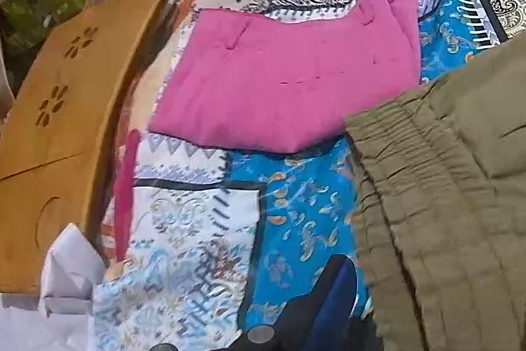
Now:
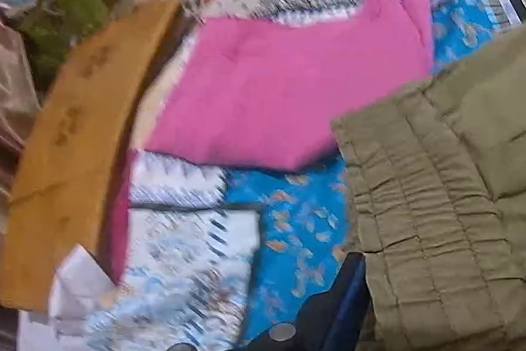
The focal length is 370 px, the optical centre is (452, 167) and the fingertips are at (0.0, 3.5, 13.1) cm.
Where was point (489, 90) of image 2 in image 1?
[476, 94]
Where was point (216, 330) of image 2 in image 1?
[221, 297]
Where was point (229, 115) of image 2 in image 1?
[230, 102]
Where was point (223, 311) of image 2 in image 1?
[228, 279]
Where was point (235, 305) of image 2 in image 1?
[240, 273]
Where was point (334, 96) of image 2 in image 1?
[330, 89]
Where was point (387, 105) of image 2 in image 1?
[393, 107]
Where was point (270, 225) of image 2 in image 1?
[270, 202]
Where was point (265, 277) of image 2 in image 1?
[268, 247]
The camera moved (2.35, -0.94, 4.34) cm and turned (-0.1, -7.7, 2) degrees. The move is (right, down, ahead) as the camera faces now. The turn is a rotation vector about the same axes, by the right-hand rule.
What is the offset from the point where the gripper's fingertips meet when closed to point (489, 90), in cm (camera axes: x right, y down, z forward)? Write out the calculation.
Match in image 1: (476, 94)
Lens distortion: small
With the camera's turn undone = (476, 94) rotated by (0.1, 7.7, -2) degrees = (524, 90)
Disparity in x = 524 - 489 = 35 px
Pixels from centre = 524 - 452 = 72 px
Depth = (focal length · move right - pixels from centre · move ahead) / disparity = (370 · 2.35 - 72 · 4.34) / 35 = (869.5 - 312.48) / 35 = 557.02 / 35 = 15.9 cm
Right of the camera = (x - centre x) · depth / focal length = (489 - 452) · 15.9 / 370 = 1.6 cm
Down from the camera = (y - centre y) · depth / focal length = (90 - 167) · 15.9 / 370 = -3.3 cm
Offset = (right, down, depth) - fingertips = (1.6, -3.3, 15.9) - (0.0, 3.5, 13.1) = (1.6, -6.8, 2.8) cm
Would the fingertips close on that exact spot? no
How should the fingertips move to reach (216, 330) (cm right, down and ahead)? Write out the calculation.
Match in image 1: (221, 297)
Lens distortion: too large to triangulate
Estimated depth ≈ 17.7 cm
Right of the camera ≈ -14.5 cm
Down from the camera ≈ 10.1 cm
Offset = (right, down, depth) - fingertips = (-14.5, 10.1, 17.7) - (0.0, 3.5, 13.1) = (-14.5, 6.6, 4.6) cm
Would the fingertips close on that exact spot? no
